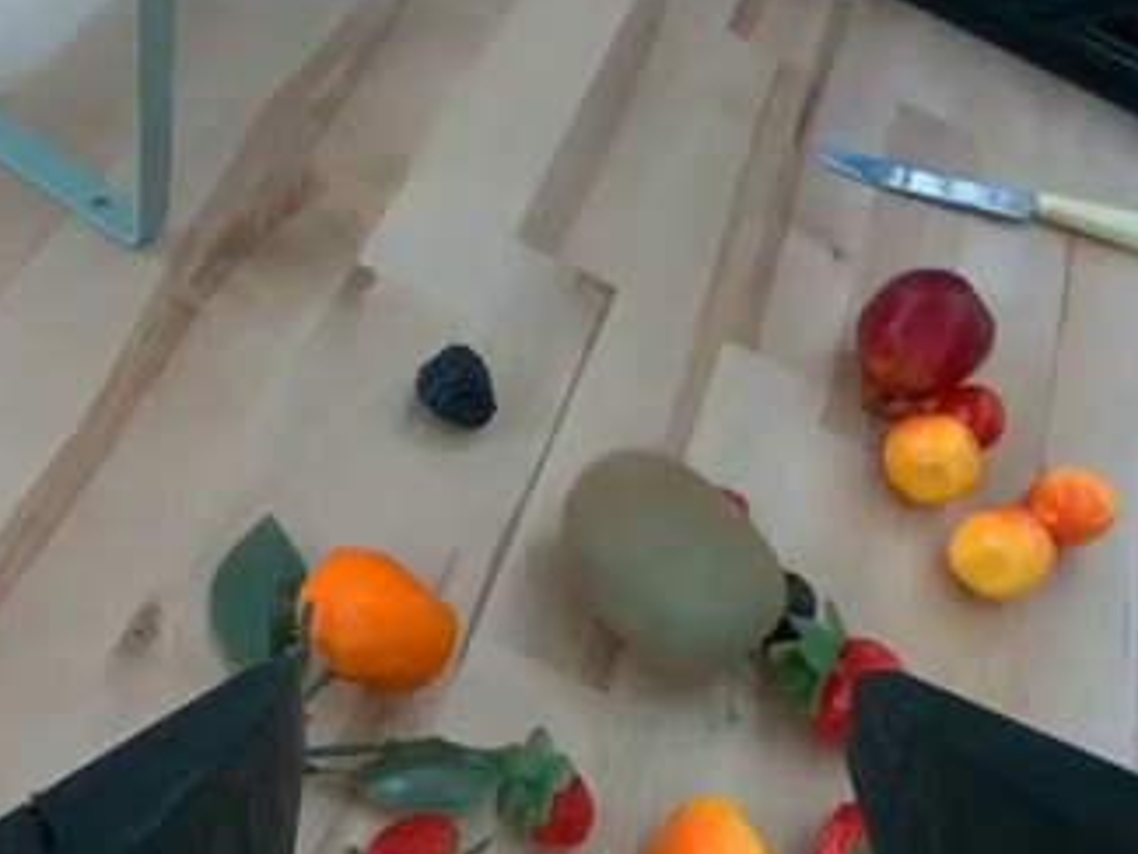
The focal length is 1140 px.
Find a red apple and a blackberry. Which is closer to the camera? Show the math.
Red apple: pixel (926, 316), depth: about 40.3 cm
Blackberry: pixel (449, 379), depth: about 35.7 cm
Comparison: 35.7 < 40.3
Closer: blackberry
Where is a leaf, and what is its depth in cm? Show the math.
Pixel: (264, 568)
Opposite edges: (225, 661), (280, 525)
Apparent size = sqrt((280 - 225)^2 + (661 - 525)^2) = 147 px
Actual size: about 4.3 cm
Depth = focal length * actual size / apparent size = 1140 * 4.3 / 147 = 33.3 cm
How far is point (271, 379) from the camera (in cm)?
35.9
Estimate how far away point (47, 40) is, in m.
0.406
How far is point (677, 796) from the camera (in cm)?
32.4
